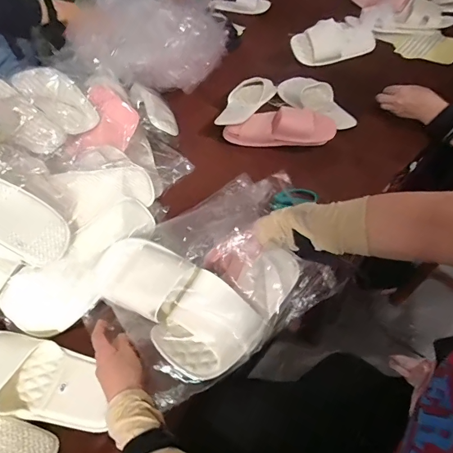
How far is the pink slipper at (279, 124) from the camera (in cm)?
83.6
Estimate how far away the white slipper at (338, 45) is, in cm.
108.0
